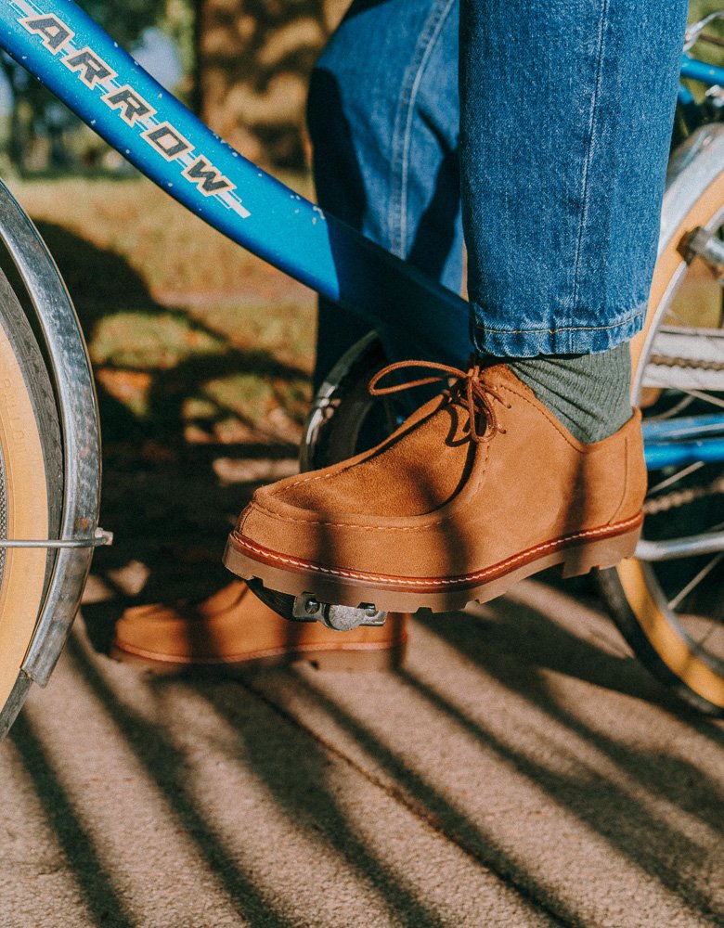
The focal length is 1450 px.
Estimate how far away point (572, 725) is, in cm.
124.5
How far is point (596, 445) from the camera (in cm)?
105.3
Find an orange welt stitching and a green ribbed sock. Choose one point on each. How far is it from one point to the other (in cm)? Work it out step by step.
Orange welt stitching: pixel (446, 580), depth: about 99.6 cm
Green ribbed sock: pixel (582, 390), depth: about 103.8 cm
Difference in the image plane: about 16.6 cm
Depth difference = 103.8 - 99.6 = 4.2 cm
Distance = sqrt(difference in the image plane^2 + depth difference^2) = sqrt(16.6^2 + 4.2^2) = 17.1 cm
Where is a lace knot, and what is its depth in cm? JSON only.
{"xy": [457, 390], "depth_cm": 103.8}
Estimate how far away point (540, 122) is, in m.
0.949
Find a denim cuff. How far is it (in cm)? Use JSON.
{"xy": [551, 336], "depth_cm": 99.9}
